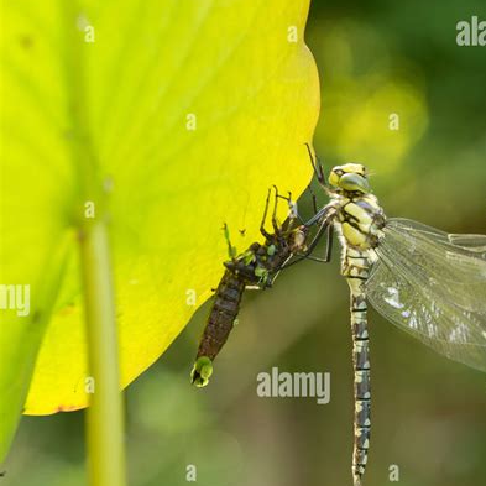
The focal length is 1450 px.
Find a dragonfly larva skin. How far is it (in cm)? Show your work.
Location: (249, 277)
Opposite edges: (192, 381), (296, 208)
Span in the image = √((296 - 192)² + (381 - 208)²) = 202 px
Real span ≈ 4.7 cm
Distance = focal length · real span / span in the image = 1450 · 4.7 / 202 = 33.7 cm
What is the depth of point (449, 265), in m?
0.492
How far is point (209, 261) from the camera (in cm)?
28.6
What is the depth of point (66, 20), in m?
0.269
